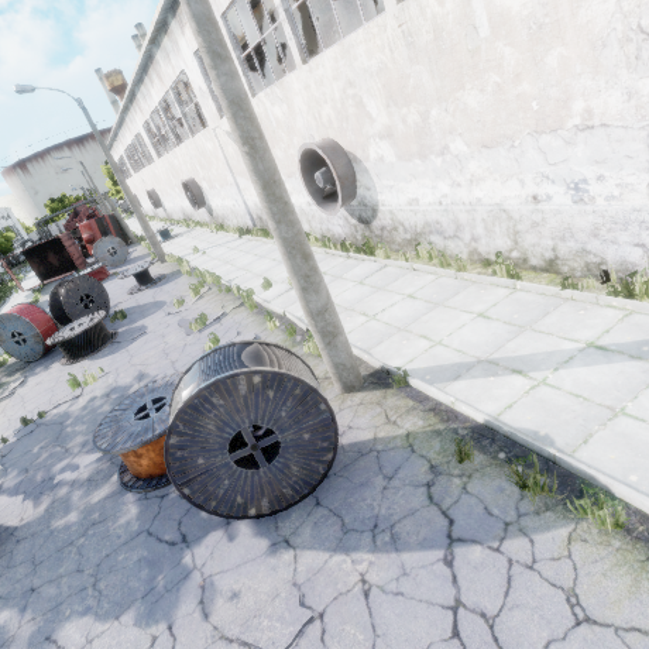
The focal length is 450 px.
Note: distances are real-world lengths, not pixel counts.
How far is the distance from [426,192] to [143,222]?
59.5 ft

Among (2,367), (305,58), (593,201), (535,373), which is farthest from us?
(2,367)

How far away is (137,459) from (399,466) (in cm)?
418

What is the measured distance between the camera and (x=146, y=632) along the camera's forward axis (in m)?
4.99

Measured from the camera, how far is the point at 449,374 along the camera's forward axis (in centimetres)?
715

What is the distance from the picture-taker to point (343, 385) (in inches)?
298

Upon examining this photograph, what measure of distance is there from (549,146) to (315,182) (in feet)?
25.7

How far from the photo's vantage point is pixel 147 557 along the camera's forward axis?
19.5ft

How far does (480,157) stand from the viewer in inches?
341

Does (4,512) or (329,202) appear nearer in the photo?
(4,512)

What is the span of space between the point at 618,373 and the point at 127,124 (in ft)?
139

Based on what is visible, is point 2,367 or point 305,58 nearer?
point 305,58

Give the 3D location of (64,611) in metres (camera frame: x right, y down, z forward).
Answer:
(-3.29, 3.61, 5.62)

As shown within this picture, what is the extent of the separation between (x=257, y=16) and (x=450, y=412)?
60.6 feet

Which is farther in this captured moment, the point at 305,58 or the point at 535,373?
the point at 305,58

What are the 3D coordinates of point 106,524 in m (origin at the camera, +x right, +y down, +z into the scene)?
(-3.35, 3.04, 6.81)

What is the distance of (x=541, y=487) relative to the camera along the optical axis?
16.3ft

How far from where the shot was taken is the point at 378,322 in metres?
9.46

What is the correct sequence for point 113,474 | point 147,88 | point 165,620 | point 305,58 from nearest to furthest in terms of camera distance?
point 165,620 → point 113,474 → point 305,58 → point 147,88

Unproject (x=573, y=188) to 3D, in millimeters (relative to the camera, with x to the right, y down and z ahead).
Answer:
(3990, -2216, 7486)

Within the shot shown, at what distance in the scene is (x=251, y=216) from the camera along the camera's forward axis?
71.9 ft

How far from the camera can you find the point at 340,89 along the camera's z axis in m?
11.1

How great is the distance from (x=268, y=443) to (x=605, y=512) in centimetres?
342
